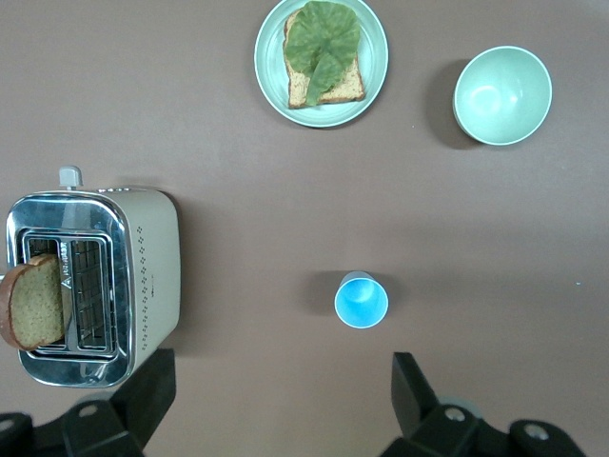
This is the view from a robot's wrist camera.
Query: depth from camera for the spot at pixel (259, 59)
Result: 55.2 cm from the camera.
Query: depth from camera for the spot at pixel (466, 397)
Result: 64.0 cm from the camera.
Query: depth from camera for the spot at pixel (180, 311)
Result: 63.5 cm from the camera.
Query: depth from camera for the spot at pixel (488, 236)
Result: 59.7 cm from the camera.
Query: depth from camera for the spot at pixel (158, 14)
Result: 56.4 cm from the camera.
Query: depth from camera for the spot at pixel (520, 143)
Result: 57.3 cm from the camera.
